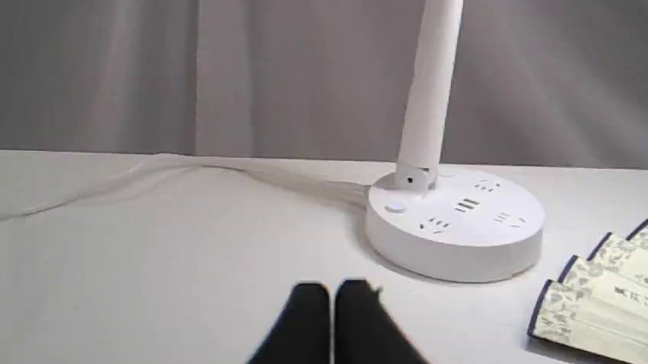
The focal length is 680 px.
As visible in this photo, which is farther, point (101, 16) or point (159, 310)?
point (101, 16)

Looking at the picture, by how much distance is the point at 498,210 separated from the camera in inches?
21.79

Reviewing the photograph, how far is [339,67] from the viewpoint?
1415 millimetres

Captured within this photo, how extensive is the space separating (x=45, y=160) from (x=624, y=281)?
54.0 cm

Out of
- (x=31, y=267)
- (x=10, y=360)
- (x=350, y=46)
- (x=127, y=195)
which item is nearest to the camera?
(x=10, y=360)

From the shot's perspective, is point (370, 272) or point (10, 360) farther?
point (370, 272)

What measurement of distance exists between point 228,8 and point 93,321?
102.5 cm

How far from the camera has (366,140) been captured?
1.466 metres

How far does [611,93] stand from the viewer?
4.982ft

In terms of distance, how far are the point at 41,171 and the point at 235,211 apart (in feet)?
0.683

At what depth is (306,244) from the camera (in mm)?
558

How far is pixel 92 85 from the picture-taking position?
1.451 metres

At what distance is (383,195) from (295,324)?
0.473 meters

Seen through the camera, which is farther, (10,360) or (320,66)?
(320,66)

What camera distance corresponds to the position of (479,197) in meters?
0.575

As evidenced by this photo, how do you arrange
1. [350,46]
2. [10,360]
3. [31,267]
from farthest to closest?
[350,46]
[31,267]
[10,360]

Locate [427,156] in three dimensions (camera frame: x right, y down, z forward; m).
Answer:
(0.084, -0.021, 0.558)

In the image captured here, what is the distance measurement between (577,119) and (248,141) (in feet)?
2.425

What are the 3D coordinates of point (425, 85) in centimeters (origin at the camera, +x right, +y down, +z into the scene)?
(7.9, -7.6, 53.5)

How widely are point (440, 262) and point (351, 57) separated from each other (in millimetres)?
951

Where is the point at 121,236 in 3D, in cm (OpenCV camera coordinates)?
(-16.5, 4.4, 56.0)

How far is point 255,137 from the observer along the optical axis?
4.843 feet

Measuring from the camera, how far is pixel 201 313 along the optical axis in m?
0.471
